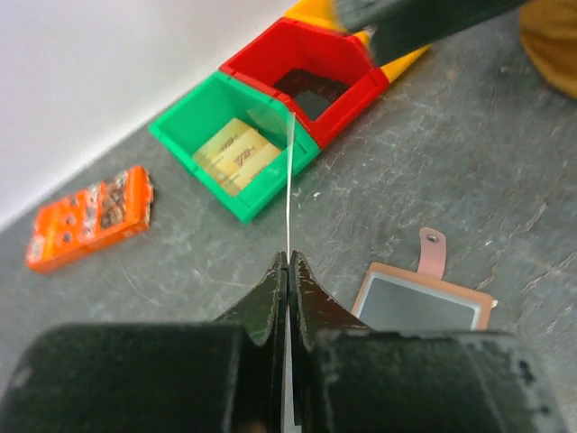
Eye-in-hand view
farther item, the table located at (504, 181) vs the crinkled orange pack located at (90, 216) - The crinkled orange pack
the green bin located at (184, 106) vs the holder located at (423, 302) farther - The green bin
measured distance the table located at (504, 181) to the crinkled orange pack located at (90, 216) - 19.6 inches
